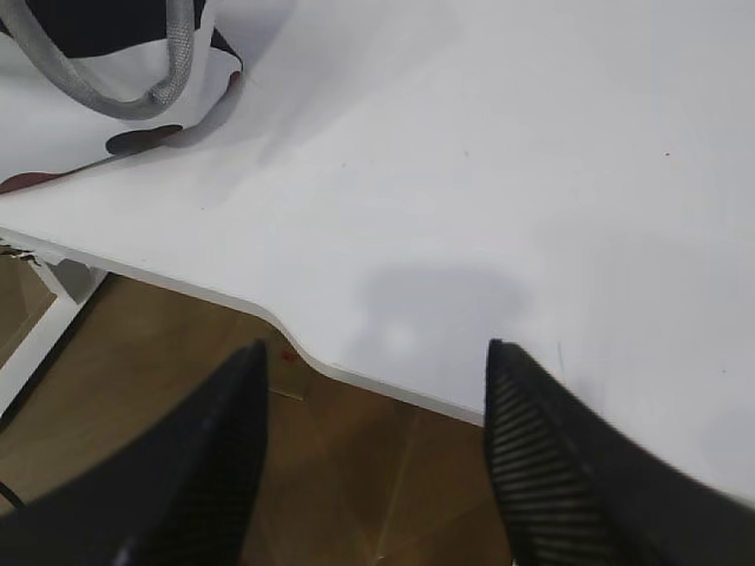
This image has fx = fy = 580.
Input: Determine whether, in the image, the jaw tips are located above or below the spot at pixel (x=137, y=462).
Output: The jaw tips appear above the spot at pixel (x=137, y=462) in the image.
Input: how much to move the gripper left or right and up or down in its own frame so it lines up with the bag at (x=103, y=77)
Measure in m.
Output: You'd move 0.166 m left and 0.027 m up.
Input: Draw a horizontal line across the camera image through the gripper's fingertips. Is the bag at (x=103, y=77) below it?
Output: No.
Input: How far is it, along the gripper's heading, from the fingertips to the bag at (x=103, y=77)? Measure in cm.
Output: Something like 28.9 cm.
